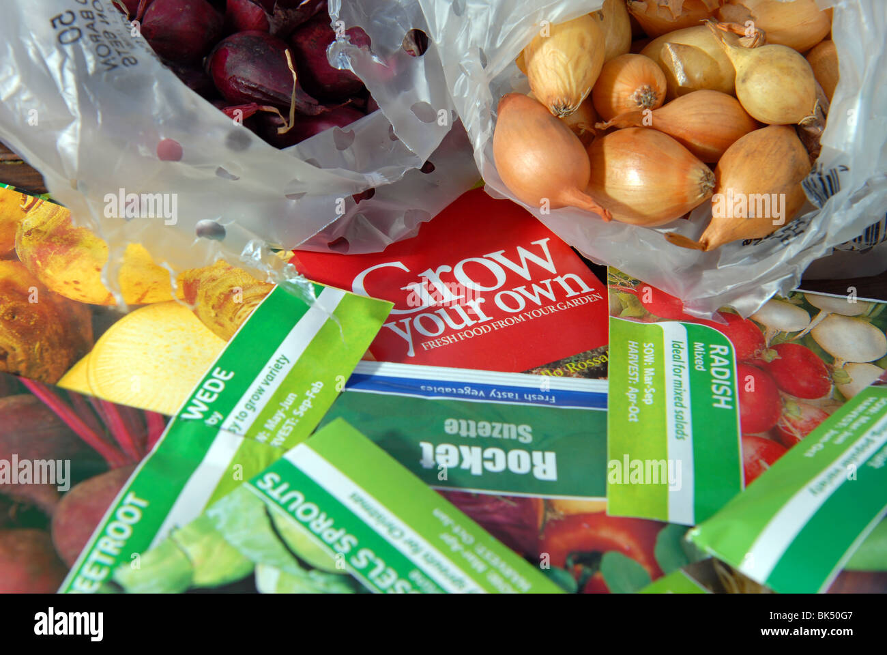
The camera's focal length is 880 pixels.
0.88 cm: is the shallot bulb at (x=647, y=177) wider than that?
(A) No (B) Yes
(B) Yes

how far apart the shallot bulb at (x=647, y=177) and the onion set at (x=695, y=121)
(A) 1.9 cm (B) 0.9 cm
(A) 1.9 cm

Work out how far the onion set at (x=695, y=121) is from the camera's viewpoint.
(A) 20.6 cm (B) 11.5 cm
(A) 20.6 cm

